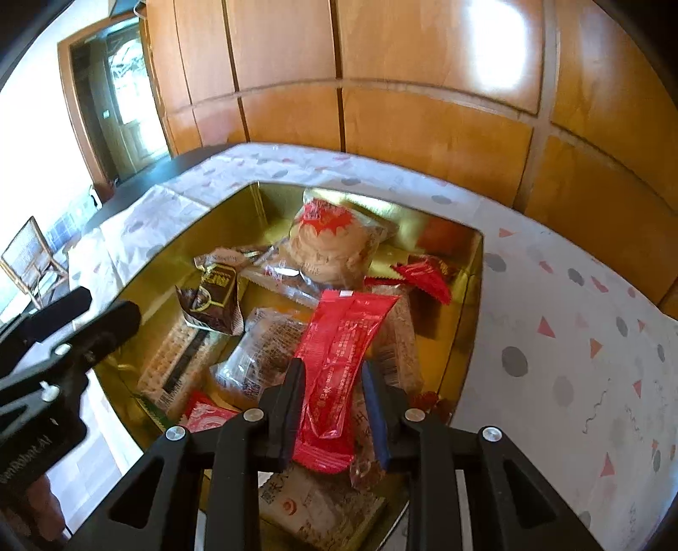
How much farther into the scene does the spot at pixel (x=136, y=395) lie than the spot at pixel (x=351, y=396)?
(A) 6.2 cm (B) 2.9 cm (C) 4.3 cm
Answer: B
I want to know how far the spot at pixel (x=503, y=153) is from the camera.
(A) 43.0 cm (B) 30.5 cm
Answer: B
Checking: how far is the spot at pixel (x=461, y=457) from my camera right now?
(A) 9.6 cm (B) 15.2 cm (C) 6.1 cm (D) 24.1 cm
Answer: C
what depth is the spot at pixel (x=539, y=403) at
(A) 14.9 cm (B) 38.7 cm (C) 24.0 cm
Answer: A
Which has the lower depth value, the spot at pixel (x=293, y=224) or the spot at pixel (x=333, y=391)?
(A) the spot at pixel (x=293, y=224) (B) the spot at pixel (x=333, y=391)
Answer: B
